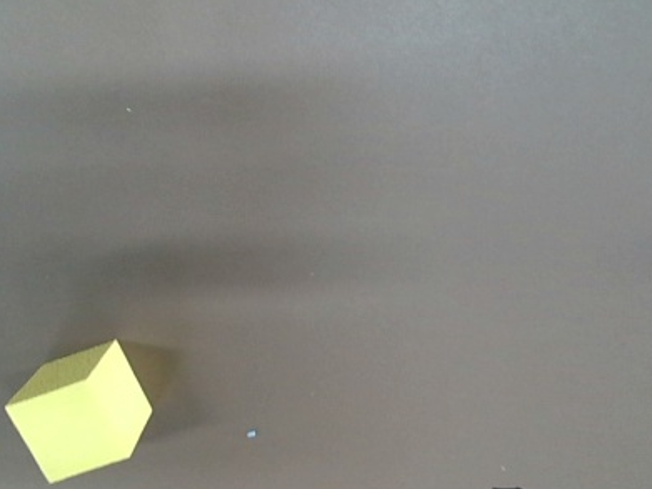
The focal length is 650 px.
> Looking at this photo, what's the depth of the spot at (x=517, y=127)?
around 41.7 centimetres
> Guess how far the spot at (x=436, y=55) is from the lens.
around 40.5 centimetres
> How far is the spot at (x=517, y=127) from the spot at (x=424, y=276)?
around 11.6 centimetres
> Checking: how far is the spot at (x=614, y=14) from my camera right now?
around 39.6 centimetres
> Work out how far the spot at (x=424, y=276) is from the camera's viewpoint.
around 44.7 centimetres
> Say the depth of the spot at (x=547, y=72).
around 40.7 centimetres
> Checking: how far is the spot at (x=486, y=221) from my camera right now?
around 43.5 centimetres
